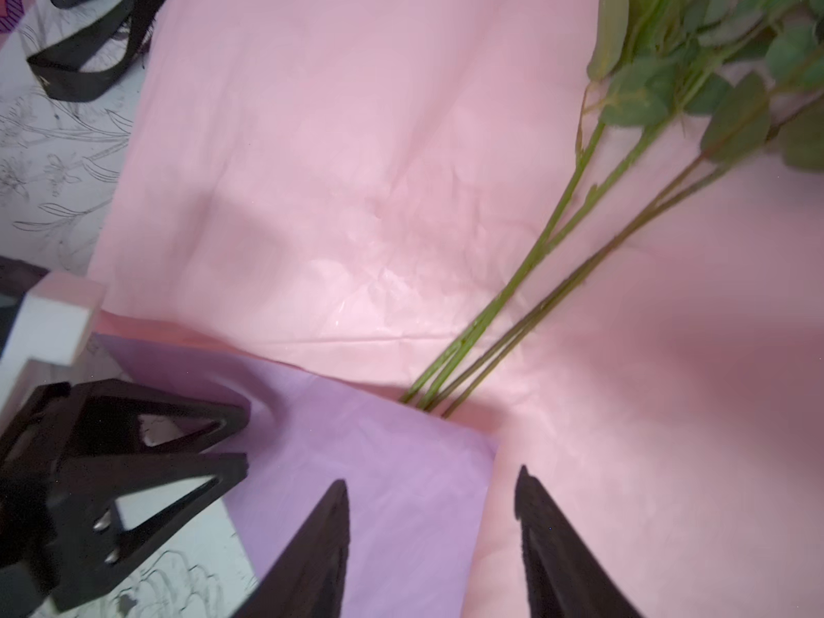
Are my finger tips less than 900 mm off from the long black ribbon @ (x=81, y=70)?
Yes
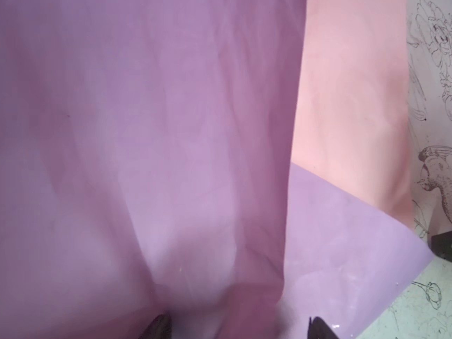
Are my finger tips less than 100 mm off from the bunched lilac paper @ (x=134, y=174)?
Yes
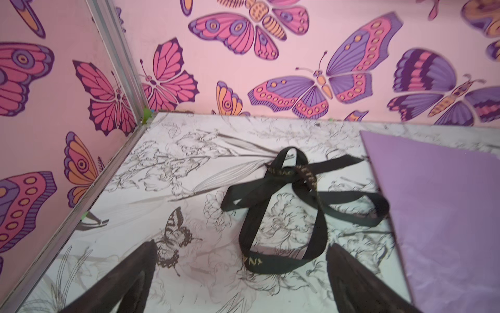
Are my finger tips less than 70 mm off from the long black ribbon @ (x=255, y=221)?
No
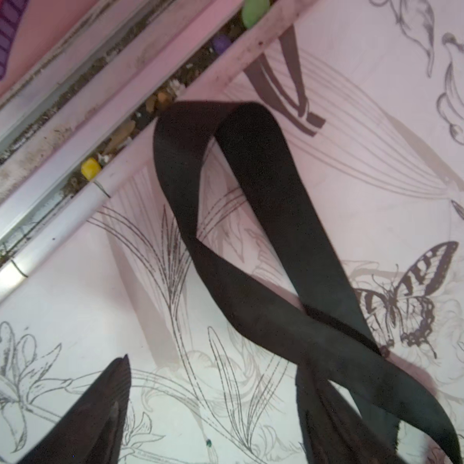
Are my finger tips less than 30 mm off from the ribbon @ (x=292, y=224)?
No
